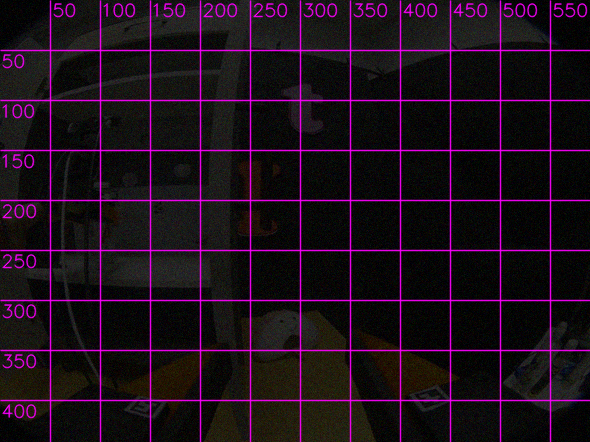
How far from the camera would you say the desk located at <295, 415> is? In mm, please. 392 mm.
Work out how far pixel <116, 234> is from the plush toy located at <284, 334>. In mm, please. 620 mm.
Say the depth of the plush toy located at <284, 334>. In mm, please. 632 mm.
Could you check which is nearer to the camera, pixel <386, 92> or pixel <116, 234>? Pixel <116, 234>.
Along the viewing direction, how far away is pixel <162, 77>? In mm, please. 376 mm.
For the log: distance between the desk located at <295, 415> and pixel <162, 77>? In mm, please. 896 mm.
